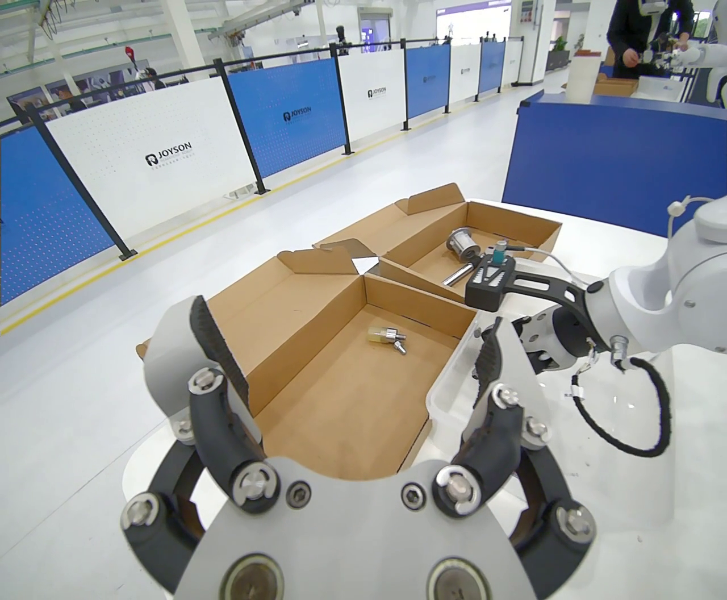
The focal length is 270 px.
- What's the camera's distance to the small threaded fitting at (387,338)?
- 43.0 centimetres
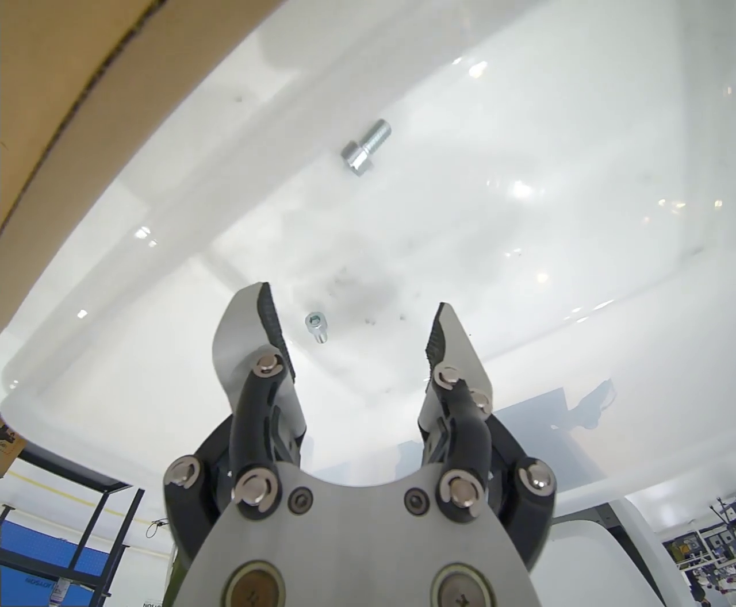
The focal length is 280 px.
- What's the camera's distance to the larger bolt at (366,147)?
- 11.7 centimetres
